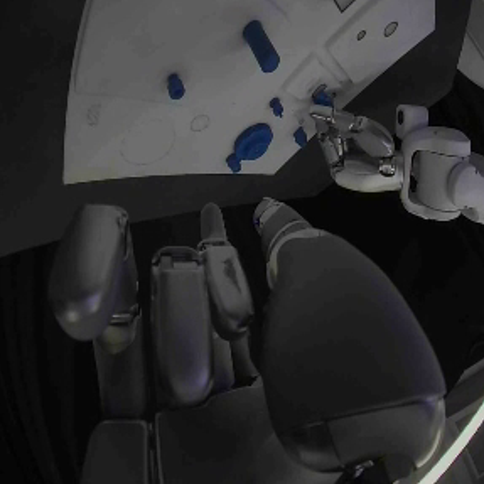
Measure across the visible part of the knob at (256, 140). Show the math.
Real size ≈ 5.6 cm
Edges: (237, 154), (270, 131)
Size in pixels = √((270 - 237)² + (154 - 131)²) = 40 px
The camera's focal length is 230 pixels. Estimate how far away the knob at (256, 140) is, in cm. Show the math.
Distance from the camera = focal length × real size / size in pixels = 230 × 5.6 / 40 = 32.2 cm
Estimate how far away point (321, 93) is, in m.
0.28
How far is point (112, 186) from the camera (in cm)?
24.0
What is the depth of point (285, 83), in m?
0.25
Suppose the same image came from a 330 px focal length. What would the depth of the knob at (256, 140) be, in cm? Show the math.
Distance from the camera = focal length × real size / size in pixels = 330 × 5.6 / 40 = 46.2 cm
